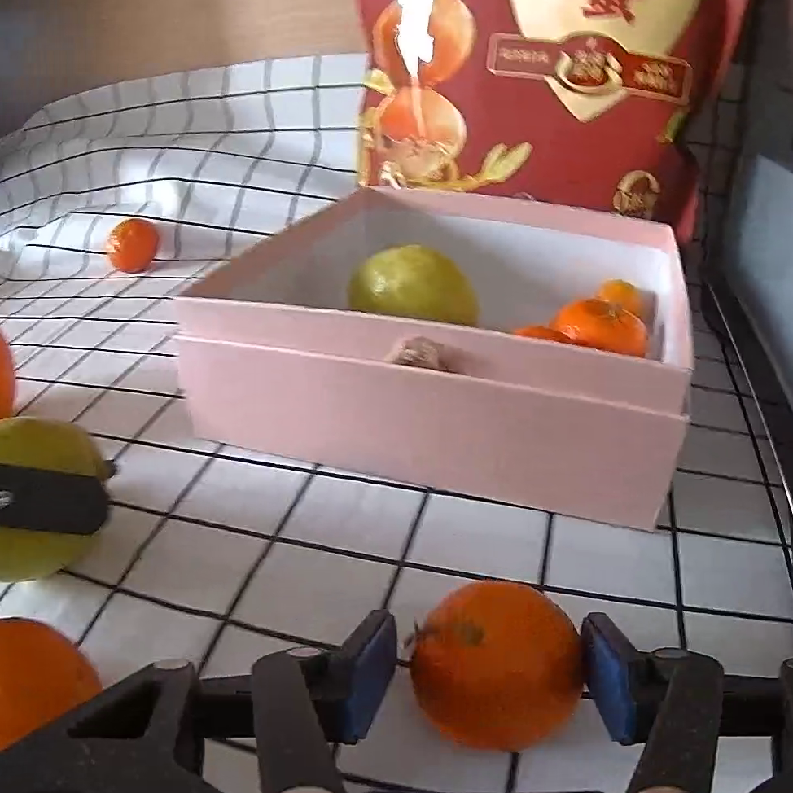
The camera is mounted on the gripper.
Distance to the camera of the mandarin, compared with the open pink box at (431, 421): closer.
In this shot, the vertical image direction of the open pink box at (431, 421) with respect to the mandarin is up.
